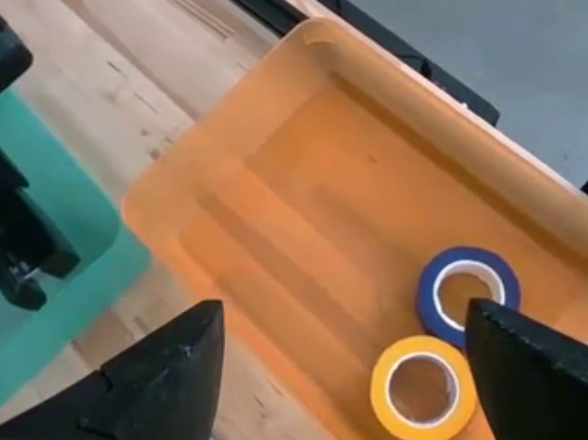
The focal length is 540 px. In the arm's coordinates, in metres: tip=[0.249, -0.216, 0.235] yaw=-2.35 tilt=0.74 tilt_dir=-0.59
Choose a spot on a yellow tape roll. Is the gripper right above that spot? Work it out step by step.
Yellow tape roll: pixel (432, 432)
Where the gripper would land: (383, 391)
Gap right in the picture ≈ 0.026 m
Gap up in the picture ≈ -0.022 m
Picture right, in the arm's axes = (cos(yaw), sin(yaw)) = (cos(-2.35), sin(-2.35)) = (-0.703, -0.711)
Picture up, in the arm's axes = (-sin(yaw), cos(yaw)) = (0.711, -0.703)
Move = gap right * picture right + gap up * picture up = 0.026 * (-0.703, -0.711) + (-0.022) * (0.711, -0.703) = (-0.034, -0.003) m
New position = tip + move = (0.249, -0.216) + (-0.034, -0.003) = (0.215, -0.219) m
Length of the move = sqrt((-0.034)^2 + (-0.003)^2) = 0.034 m
Lined up (within 0.02 m)? 0.034 >= 0.02, so no
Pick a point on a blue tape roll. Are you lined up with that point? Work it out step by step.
Blue tape roll: pixel (477, 261)
Where the gripper would land: (383, 391)
Gap right in the picture ≈ 0.061 m
Gap up in the picture ≈ 0.077 m
Picture right, in the arm's axes = (cos(yaw), sin(yaw)) = (cos(-2.35), sin(-2.35)) = (-0.703, -0.711)
Picture up, in the arm's axes = (-sin(yaw), cos(yaw)) = (0.711, -0.703)
Move = gap right * picture right + gap up * picture up = 0.061 * (-0.703, -0.711) + 0.077 * (0.711, -0.703) = (0.012, -0.098) m
New position = tip + move = (0.249, -0.216) + (0.012, -0.098) = (0.261, -0.314) m
Length of the move = sqrt(0.012^2 + (-0.098)^2) = 0.099 m
Lined up (within 0.02 m)? 0.099 >= 0.02, so no
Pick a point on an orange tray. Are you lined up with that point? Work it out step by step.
Orange tray: pixel (334, 178)
Where the gripper would land: (383, 391)
Gap right in the picture ≈ -0.028 m
Gap up in the picture ≈ 0.149 m
Picture right, in the arm's axes = (cos(yaw), sin(yaw)) = (cos(-2.35), sin(-2.35)) = (-0.703, -0.711)
Picture up, in the arm's axes = (-sin(yaw), cos(yaw)) = (0.711, -0.703)
Move = gap right * picture right + gap up * picture up = -0.028 * (-0.703, -0.711) + 0.149 * (0.711, -0.703) = (0.126, -0.085) m
New position = tip + move = (0.249, -0.216) + (0.126, -0.085) = (0.375, -0.301) m
Length of the move = sqrt(0.126^2 + (-0.085)^2) = 0.152 m
Lined up (within 0.02 m)? 0.152 >= 0.02, so no
